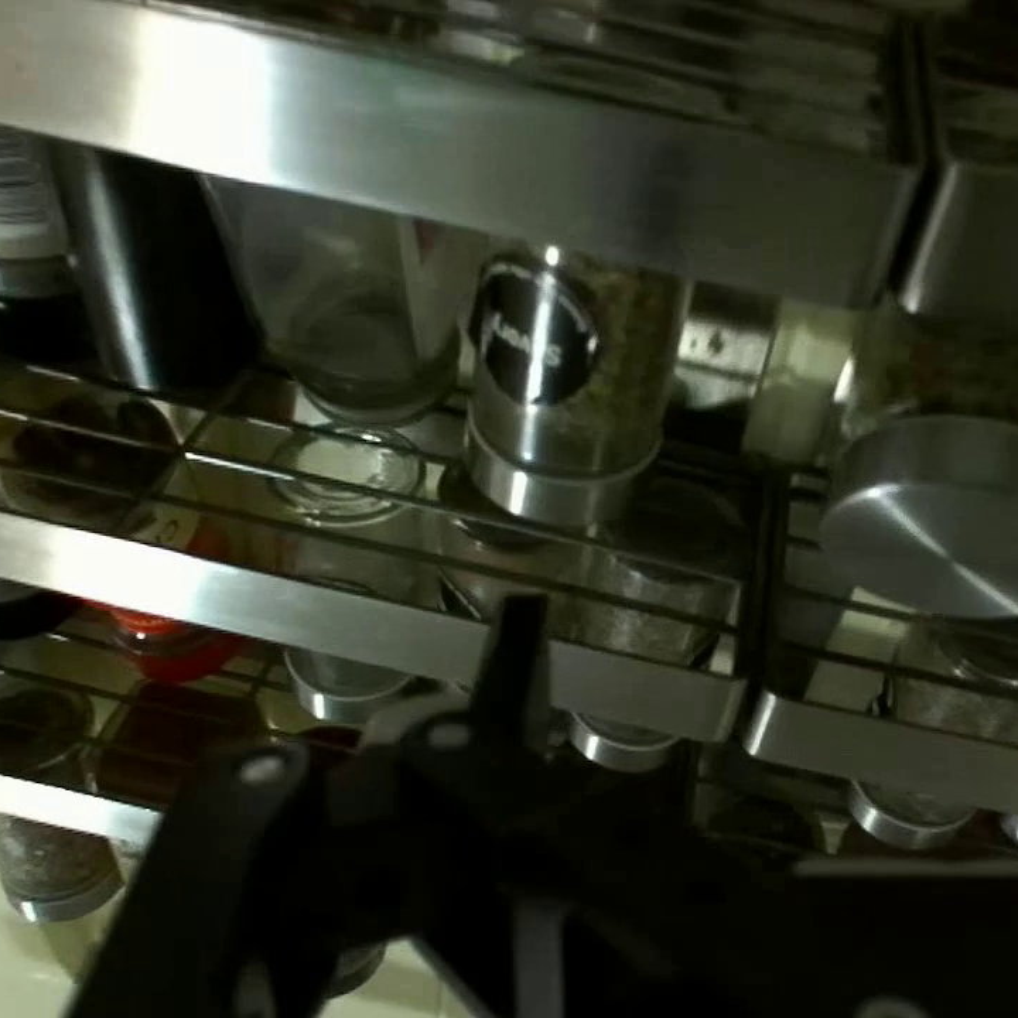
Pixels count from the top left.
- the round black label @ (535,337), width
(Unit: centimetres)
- 2.6 cm
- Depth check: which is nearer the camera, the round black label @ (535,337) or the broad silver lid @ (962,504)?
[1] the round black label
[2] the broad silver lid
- [2] the broad silver lid
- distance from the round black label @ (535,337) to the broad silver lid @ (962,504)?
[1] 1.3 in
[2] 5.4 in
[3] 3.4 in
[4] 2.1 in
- [3] 3.4 in
